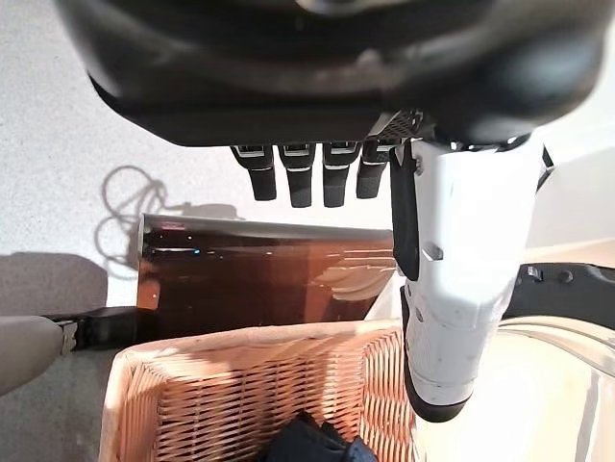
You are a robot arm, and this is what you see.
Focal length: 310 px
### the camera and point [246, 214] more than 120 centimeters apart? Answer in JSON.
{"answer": false}

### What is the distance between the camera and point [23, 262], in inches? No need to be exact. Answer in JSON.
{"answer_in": 15}

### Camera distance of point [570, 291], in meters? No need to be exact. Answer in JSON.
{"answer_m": 0.28}

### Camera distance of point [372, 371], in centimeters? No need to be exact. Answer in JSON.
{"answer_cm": 28}

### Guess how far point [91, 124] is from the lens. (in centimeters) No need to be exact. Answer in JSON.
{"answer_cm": 44}

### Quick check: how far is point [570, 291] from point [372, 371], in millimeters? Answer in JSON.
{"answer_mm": 194}

